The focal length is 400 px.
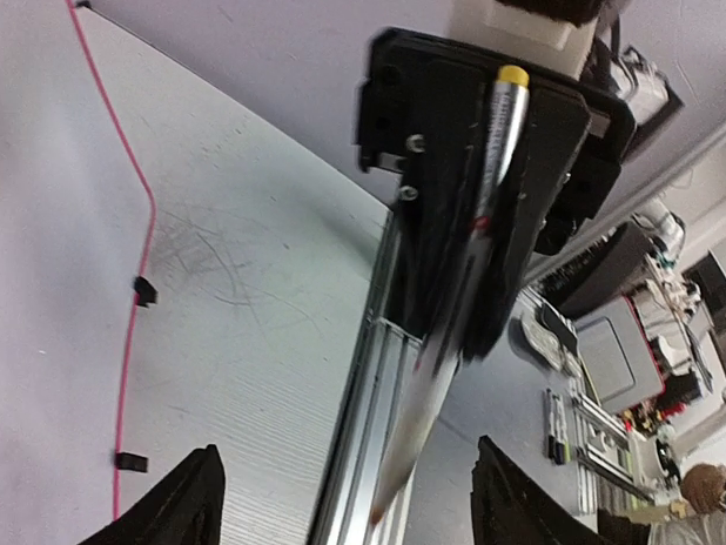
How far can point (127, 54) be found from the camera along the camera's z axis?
50.7cm

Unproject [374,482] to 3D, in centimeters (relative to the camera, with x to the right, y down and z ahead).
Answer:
(1.3, 22.2, 38.6)

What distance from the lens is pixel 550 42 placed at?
0.110 metres

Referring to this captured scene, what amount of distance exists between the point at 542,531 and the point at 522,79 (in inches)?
4.53

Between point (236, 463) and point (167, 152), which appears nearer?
point (236, 463)

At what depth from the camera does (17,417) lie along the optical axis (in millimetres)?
166

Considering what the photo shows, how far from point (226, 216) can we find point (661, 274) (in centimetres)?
319.4

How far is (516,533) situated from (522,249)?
66 millimetres

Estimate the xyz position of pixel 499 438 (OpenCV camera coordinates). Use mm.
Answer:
(208, 251, 547)

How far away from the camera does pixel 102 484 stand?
219mm

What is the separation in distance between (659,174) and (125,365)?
83.6 centimetres

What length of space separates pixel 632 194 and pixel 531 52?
67.7 centimetres

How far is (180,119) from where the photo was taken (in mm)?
510

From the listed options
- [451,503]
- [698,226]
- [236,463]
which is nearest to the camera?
[236,463]

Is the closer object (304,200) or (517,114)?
(517,114)

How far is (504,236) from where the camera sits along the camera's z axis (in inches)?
3.40

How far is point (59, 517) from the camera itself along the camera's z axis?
16.3 centimetres

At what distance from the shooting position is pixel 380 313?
0.535 m

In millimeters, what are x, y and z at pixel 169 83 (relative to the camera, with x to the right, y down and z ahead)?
(-305, -298, 534)

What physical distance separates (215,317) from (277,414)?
0.118m

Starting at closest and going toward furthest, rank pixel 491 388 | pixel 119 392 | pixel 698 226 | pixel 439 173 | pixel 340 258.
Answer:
pixel 439 173, pixel 119 392, pixel 340 258, pixel 491 388, pixel 698 226

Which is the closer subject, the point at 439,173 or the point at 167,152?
the point at 439,173

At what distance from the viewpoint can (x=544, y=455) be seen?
593 mm
